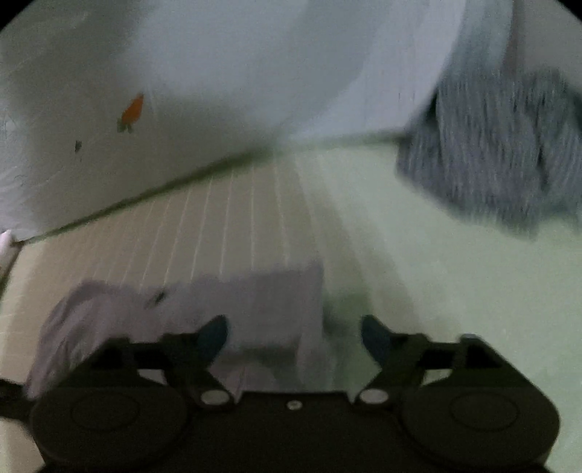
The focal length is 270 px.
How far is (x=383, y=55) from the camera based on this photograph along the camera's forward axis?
1.113ft

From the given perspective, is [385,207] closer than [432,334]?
No

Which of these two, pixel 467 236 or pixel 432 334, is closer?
pixel 432 334

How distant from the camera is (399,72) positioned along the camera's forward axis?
0.35 metres

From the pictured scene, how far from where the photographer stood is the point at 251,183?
0.43 m

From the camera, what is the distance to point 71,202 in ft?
1.32

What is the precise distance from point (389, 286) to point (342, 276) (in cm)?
5.0

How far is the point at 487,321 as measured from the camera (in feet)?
0.68

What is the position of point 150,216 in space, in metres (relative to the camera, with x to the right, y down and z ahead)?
(-0.253, -0.061, 0.419)

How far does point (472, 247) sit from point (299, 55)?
35.4 cm

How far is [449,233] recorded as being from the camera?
0.950 ft

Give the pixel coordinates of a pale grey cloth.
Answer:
(182, 309)

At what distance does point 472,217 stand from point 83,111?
22.30 inches

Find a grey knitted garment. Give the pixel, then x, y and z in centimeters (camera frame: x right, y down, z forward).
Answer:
(491,164), at (26.6, -11.9, 28.3)

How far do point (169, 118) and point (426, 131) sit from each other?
1.319 feet

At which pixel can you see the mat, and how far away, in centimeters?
(418, 273), 26.0 centimeters

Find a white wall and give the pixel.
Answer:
(218,73)

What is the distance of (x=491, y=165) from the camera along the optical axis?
282 millimetres

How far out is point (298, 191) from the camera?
390mm

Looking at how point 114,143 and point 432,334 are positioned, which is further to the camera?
point 114,143

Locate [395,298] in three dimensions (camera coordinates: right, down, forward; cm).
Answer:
(9.6, 4.5, 24.6)

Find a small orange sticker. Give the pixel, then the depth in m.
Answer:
[133,109], 0.303 m
